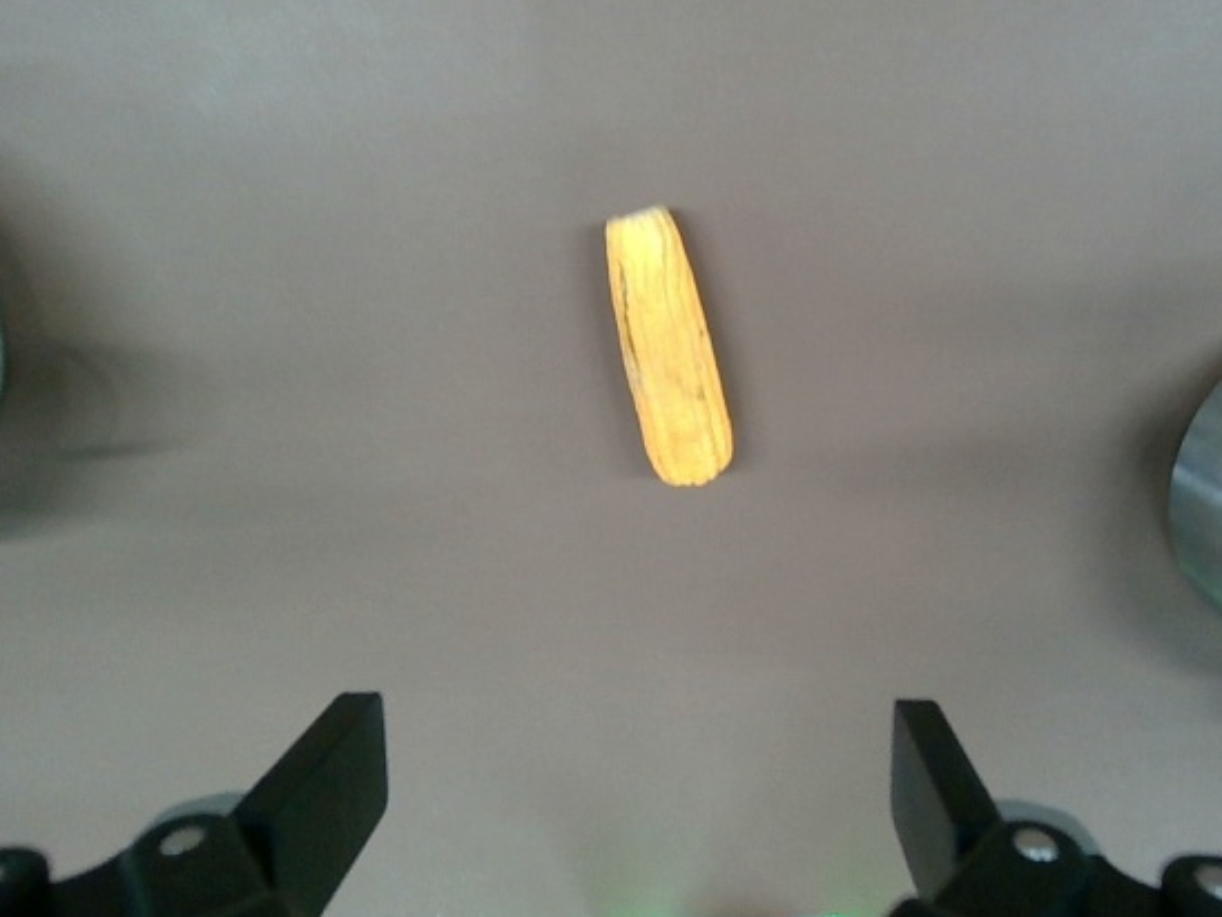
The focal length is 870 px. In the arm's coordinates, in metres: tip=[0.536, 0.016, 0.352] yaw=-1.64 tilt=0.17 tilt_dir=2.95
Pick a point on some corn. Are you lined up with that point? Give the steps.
Corn: at (670, 346)
Spot straight below the gripper: (688, 354)
Offset right in the picture ~ -0.009 m
Offset up in the picture ~ 0.004 m
Picture right, in the arm's axes = (cos(yaw), sin(yaw)) = (cos(-1.64), sin(-1.64)) = (-0.069, -0.998)
Picture up, in the arm's axes = (-sin(yaw), cos(yaw)) = (0.998, -0.069)
Move = offset right * picture right + offset up * picture up = -0.009 * (-0.069, -0.998) + 0.004 * (0.998, -0.069) = (0.005, 0.009) m
Target = tip + move = (0.536, 0.016) + (0.005, 0.009) = (0.541, 0.025) m
Length of the move = sqrt(0.005**2 + 0.009**2) = 0.010 m
Lined up (within 0.02 m)? 0.010 < 0.02, so yes
